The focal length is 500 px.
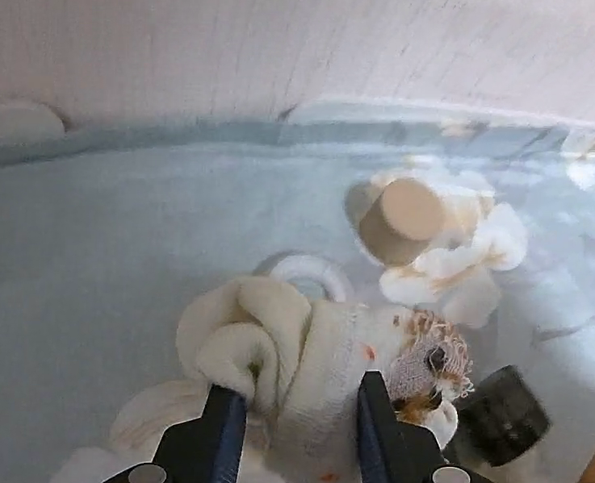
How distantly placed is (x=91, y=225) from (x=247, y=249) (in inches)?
2.80

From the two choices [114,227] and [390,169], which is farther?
[390,169]

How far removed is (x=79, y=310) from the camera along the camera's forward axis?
7.55 inches

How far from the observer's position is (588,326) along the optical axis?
0.253m

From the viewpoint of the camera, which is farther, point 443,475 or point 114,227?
point 114,227

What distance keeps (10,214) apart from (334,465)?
0.582ft

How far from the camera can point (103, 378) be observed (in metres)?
0.181

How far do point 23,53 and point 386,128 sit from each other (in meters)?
0.190

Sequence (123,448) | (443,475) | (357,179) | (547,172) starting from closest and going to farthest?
(443,475), (123,448), (357,179), (547,172)

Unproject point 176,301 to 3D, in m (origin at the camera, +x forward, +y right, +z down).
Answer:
(0.204, -0.051, 0.025)

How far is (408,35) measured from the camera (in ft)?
0.725

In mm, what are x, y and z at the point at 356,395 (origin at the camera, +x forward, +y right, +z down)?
(108, 13, 34)

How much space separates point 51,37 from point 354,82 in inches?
5.83

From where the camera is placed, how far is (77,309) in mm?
192

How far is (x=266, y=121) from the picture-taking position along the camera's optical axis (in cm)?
25.7

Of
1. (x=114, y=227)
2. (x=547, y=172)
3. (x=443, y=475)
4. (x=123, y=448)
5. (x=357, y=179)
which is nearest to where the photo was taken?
(x=443, y=475)

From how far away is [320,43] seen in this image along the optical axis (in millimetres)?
222

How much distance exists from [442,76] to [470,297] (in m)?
0.115

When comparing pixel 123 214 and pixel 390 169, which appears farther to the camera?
pixel 390 169

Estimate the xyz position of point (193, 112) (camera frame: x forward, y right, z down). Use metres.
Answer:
(0.249, -0.053, -0.067)

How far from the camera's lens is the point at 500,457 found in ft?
0.571

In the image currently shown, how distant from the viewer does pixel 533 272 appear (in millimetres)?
260

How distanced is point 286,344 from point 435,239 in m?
0.163
